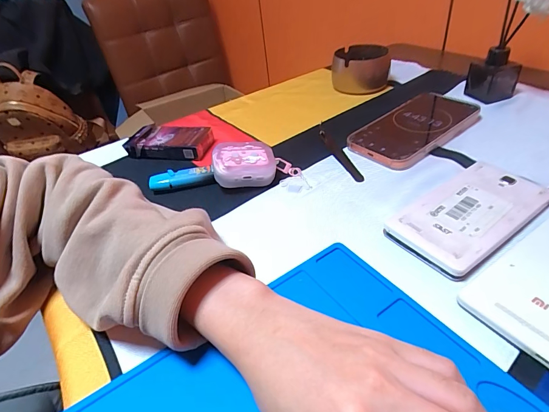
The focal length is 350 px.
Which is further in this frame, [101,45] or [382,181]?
[101,45]

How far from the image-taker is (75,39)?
3.873 feet

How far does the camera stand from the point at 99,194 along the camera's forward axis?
10.37 inches

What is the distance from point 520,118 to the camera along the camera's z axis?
1.396ft

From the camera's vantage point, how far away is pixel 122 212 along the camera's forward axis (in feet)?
0.839

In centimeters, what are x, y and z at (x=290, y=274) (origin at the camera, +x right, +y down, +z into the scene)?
(1.3, 5.4, 27.2)

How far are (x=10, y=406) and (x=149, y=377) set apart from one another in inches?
12.11

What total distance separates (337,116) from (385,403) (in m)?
0.398

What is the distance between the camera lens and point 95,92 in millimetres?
1265

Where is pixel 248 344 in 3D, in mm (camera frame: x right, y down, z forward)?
(-14, 77, 194)

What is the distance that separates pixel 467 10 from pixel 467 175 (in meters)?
0.422

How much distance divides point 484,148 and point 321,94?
0.264m

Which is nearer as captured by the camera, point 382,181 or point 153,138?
point 382,181

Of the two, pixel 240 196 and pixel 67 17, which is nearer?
pixel 240 196

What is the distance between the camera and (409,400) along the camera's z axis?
14.9 centimetres

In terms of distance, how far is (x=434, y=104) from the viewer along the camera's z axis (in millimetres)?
447

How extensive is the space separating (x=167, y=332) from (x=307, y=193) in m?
0.200

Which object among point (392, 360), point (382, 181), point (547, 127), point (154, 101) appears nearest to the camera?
point (392, 360)

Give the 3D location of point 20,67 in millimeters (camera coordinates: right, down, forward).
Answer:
(-732, -401, 1003)

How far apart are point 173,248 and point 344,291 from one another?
0.419ft

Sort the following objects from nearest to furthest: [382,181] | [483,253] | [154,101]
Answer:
[483,253] → [382,181] → [154,101]

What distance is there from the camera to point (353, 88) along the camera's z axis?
20.64 inches

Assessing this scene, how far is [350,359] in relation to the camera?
16.8 centimetres
